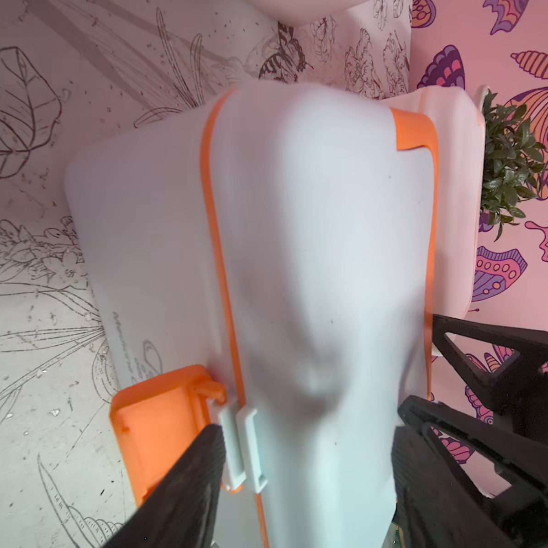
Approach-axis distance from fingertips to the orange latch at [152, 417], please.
6 mm.
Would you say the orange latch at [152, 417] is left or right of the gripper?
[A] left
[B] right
[A] left
